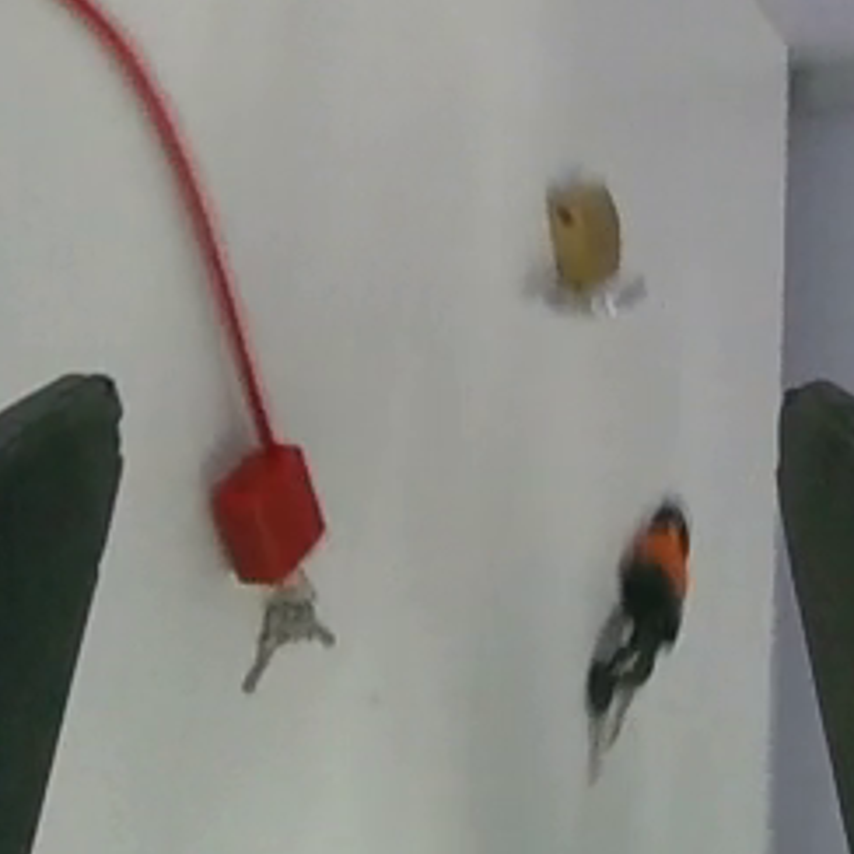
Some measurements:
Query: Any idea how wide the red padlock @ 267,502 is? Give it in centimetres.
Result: 3.1 cm
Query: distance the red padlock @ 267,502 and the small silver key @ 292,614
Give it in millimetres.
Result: 53 mm
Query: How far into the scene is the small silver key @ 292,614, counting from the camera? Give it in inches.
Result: 17.2 in
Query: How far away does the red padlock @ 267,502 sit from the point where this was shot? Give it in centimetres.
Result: 40.6 cm
